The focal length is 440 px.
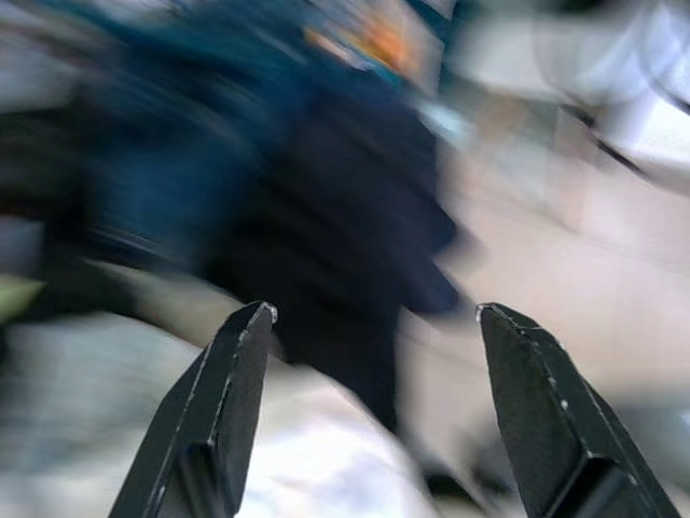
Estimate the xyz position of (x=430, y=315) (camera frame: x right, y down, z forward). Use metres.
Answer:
(0.068, 0.050, 0.370)

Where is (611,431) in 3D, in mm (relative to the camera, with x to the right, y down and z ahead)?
(42, 28, 71)

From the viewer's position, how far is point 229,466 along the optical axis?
7.6 centimetres

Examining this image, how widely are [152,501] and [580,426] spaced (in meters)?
0.066

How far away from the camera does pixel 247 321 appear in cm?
9.5

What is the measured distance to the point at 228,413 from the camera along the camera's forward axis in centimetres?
7.5

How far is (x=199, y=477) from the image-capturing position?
0.068m

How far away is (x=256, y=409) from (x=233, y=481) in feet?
0.055

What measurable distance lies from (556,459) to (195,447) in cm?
5.9

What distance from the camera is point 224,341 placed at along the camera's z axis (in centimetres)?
8.7

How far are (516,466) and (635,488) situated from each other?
2.6 cm

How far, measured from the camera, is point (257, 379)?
95 millimetres

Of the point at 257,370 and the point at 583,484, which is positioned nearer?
the point at 583,484

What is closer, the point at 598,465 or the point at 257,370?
the point at 598,465

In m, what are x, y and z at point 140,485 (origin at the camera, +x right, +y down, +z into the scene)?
(-0.030, 0.032, 0.062)

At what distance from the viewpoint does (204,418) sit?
71 millimetres

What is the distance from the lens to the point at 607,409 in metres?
0.075

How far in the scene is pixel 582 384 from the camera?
7.8 cm
